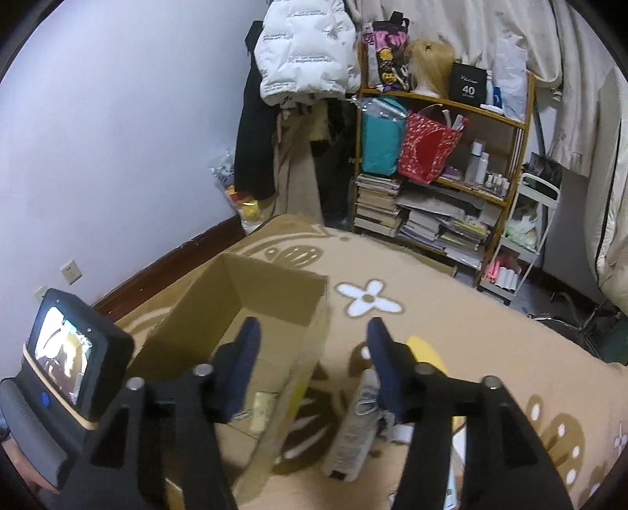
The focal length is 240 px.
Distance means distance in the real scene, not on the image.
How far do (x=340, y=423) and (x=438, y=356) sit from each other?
0.157 metres

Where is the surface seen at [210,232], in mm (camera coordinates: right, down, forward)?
(-552, -149, 1196)

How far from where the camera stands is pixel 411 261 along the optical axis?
17.98 inches

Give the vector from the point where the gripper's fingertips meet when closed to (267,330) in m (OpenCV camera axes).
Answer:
(-0.065, 0.060, 0.189)

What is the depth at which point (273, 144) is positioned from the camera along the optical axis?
920 mm

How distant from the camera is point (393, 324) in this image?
329mm

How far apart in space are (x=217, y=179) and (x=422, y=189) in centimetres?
97.8

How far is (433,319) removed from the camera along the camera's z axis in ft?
1.087

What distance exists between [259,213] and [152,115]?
699 millimetres

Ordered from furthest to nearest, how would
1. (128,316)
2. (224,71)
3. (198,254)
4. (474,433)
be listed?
(198,254) > (224,71) > (128,316) > (474,433)

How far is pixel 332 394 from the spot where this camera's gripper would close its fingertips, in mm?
176

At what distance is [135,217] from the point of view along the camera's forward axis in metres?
0.842

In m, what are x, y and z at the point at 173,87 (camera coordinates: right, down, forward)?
(-0.601, -0.742, 0.703)

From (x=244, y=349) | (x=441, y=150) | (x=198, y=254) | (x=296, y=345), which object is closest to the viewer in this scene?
(x=244, y=349)

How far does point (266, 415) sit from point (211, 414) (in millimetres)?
210

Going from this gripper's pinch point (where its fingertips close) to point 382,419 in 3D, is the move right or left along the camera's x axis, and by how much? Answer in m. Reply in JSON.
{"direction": "right", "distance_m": 0.072}

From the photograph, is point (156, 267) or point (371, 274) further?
point (156, 267)

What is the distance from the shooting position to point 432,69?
1.991 feet

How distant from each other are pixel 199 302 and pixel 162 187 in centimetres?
92.2

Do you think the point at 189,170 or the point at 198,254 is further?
the point at 198,254

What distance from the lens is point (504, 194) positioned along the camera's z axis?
2.343 feet

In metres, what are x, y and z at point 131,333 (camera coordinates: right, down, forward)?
(-0.317, 0.126, 0.317)

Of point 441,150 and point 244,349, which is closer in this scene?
point 244,349

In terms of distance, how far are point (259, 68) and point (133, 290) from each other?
1.090 m

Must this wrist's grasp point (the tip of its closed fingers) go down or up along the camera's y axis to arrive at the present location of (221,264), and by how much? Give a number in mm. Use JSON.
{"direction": "up", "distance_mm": 31}

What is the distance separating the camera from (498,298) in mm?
858

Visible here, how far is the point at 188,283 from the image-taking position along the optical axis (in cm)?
42.4
